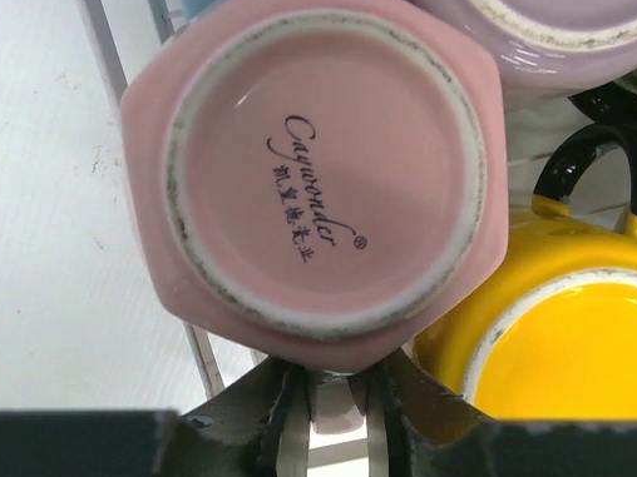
Input: The pink cup near [317, 152] sideways from the fingers: how far in cm?
Output: Left 0.4 centimetres
Input: Forward gap along the gripper's axis between gripper tips and the lilac cup near [569, 1] in cm?
Output: Roughly 2.5 centimetres
Input: How far is the lilac cup near [569, 1] laterally from where the fingertips are in cm?
Output: Right 4.6 centimetres
Input: Is the gripper currently to the right of the yellow cup near [593, 338], so that it must move left?
Output: No
